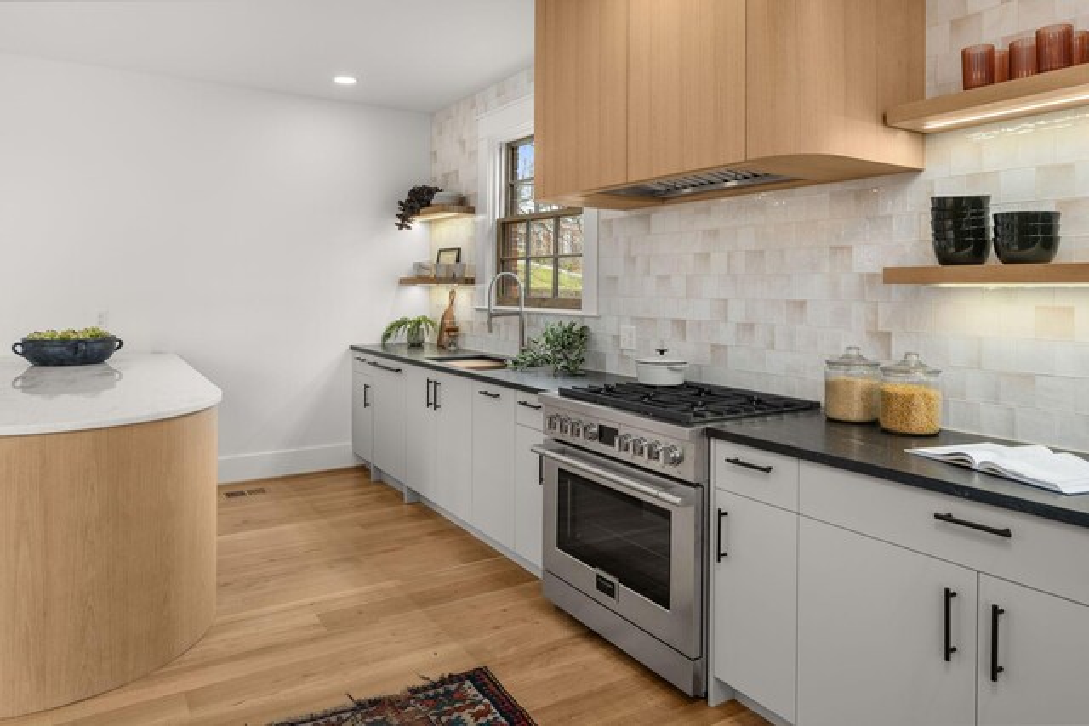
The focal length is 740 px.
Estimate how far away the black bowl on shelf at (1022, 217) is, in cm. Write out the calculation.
Opposite edges: (992, 218), (1060, 216)
Real size ≈ 17.1 cm
Size in pixels = √((1060 - 992)² + (218 - 216)²) = 68 px
Depth = focal length × real size / size in pixels = 740 × 17.1 / 68 = 186.1 cm
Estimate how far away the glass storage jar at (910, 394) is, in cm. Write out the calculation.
Opposite edges: (911, 351), (911, 436)
Real size ≈ 24.4 cm
Size in pixels = 436 - 351 = 85 px
Depth = focal length × real size / size in pixels = 740 × 24.4 / 85 = 212.4 cm
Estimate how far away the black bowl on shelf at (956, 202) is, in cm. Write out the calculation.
Opposite edges: (930, 203), (990, 202)
Real size ≈ 16.3 cm
Size in pixels = √((990 - 930)² + (203 - 202)²) = 60 px
Depth = focal length × real size / size in pixels = 740 × 16.3 / 60 = 201.0 cm
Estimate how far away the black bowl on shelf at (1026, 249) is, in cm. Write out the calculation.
Opposite edges: (993, 248), (1059, 246)
Real size ≈ 16.7 cm
Size in pixels = √((1059 - 993)² + (248 - 246)²) = 66 px
Depth = focal length × real size / size in pixels = 740 × 16.7 / 66 = 187.2 cm
